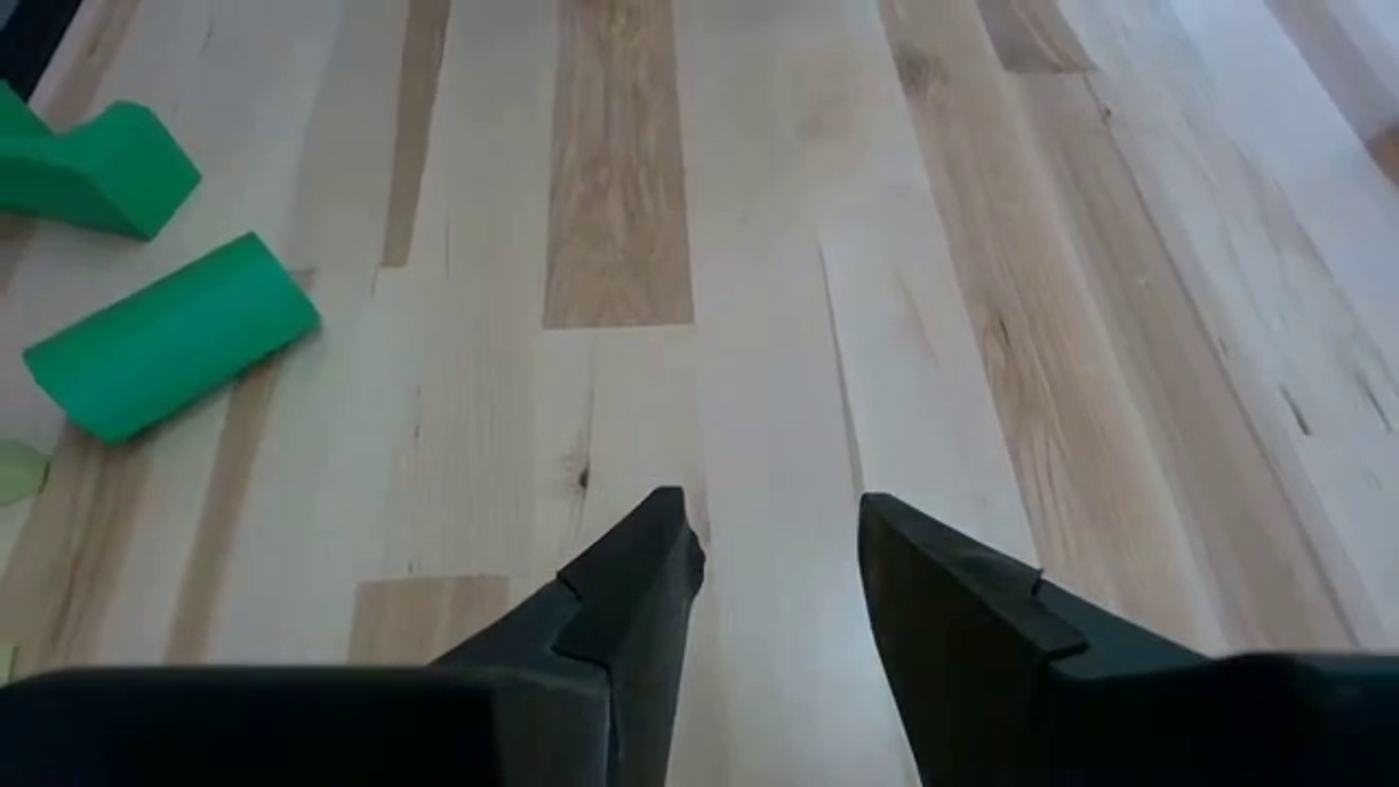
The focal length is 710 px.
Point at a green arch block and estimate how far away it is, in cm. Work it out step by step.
Location: (101, 160)
Edge pixels: (84, 228), (103, 109)
Span in pixels = √((103 - 84)² + (228 - 109)²) = 121 px
Real span ≈ 3.8 cm
Distance from the camera = focal length · real span / span in pixels = 710 · 3.8 / 121 = 22.3 cm
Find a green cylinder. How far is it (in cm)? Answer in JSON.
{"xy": [171, 335], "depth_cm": 18.1}
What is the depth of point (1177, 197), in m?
0.254
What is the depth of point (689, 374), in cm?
21.0
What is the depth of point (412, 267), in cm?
22.4
